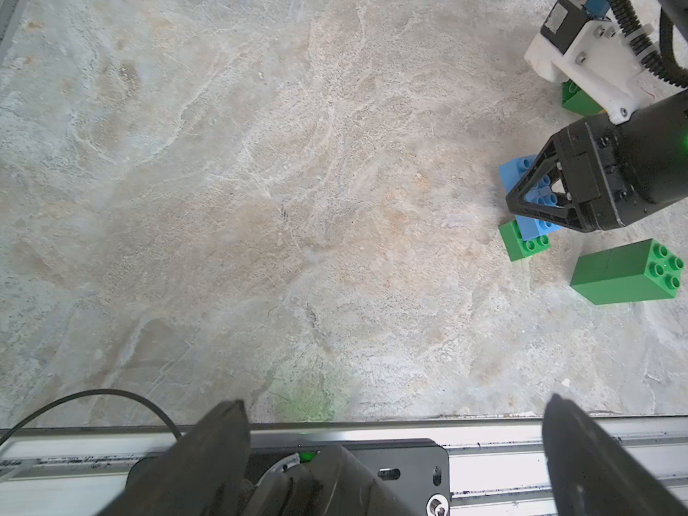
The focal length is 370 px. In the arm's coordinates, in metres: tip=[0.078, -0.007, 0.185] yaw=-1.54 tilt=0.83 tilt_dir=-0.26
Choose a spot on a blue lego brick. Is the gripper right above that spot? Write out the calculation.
Blue lego brick: at (538, 194)
Spot straight below the gripper: (318, 363)
Error right in the image: about 0.164 m
Error up in the image: about 0.118 m
Image right, in the arm's axes = (cos(yaw), sin(yaw)) = (cos(-1.54), sin(-1.54)) = (0.031, -1.000)
Image up, in the arm's axes = (-sin(yaw), cos(yaw)) = (1.000, 0.031)
Move = error right * image right + error up * image up = 0.164 * (0.031, -1.000) + 0.118 * (1.000, 0.031) = (0.123, -0.160) m
New position = tip + move = (0.078, -0.007) + (0.123, -0.160) = (0.201, -0.167) m
Length of the move = sqrt(0.123^2 + (-0.160)^2) = 0.202 m
Lined up (within 0.02 m)? 0.202 >= 0.02, so no
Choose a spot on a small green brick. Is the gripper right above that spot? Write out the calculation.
Small green brick: at (524, 245)
Spot straight below the gripper: (318, 363)
Error right in the image: about 0.166 m
Error up in the image: about 0.084 m
Image right, in the arm's axes = (cos(yaw), sin(yaw)) = (cos(-1.54), sin(-1.54)) = (0.031, -1.000)
Image up, in the arm's axes = (-sin(yaw), cos(yaw)) = (1.000, 0.031)
Move = error right * image right + error up * image up = 0.166 * (0.031, -1.000) + 0.084 * (1.000, 0.031) = (0.089, -0.163) m
New position = tip + move = (0.078, -0.007) + (0.089, -0.163) = (0.167, -0.170) m
Length of the move = sqrt(0.089^2 + (-0.163)^2) = 0.186 m
Lined up (within 0.02 m)? 0.186 >= 0.02, so no
